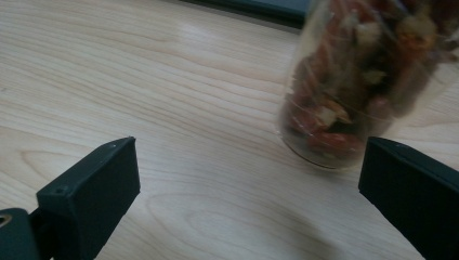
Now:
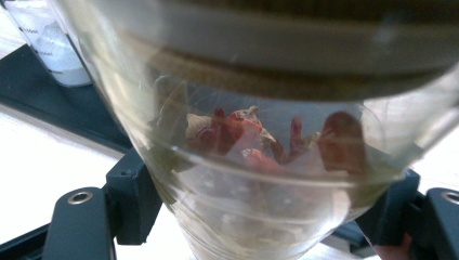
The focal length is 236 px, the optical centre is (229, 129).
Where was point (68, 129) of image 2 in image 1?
out of view
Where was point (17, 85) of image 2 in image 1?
out of view
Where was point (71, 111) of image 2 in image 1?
out of view
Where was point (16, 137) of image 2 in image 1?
out of view
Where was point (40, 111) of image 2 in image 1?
out of view
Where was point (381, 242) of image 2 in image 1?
on the gripper
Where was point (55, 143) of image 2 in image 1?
out of view
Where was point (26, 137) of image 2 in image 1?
out of view
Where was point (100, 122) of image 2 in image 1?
out of view
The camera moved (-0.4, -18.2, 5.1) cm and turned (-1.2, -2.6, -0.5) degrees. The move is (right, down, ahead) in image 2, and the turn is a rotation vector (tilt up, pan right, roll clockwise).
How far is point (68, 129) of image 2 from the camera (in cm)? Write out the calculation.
Match in image 1: out of view, so can't triangulate
Depth: about 21.9 cm
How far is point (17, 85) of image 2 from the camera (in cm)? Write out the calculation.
Match in image 1: out of view, so can't triangulate
Depth: about 23.4 cm
